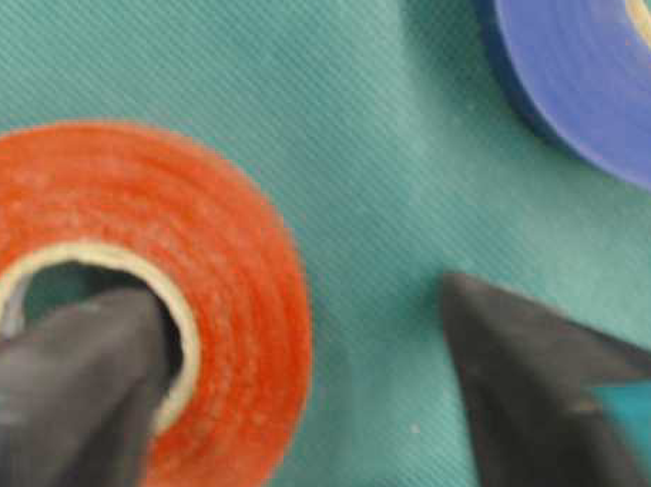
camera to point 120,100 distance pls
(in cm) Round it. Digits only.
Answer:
16
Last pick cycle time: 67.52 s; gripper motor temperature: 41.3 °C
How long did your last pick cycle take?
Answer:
My last pick cycle took 67.52 s.
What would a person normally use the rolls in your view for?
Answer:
Sticking, wrapping or sealing things
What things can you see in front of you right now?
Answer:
I can see a red roll of tape, part of a blue roll of tape, a teal textured surface and two dark gripper fingers.
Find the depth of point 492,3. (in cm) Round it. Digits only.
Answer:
14
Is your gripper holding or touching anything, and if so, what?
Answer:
It seems to be at the red tape roll, with one finger over its hole.
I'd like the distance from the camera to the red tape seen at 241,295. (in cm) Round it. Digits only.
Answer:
14
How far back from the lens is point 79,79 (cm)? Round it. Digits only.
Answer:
15
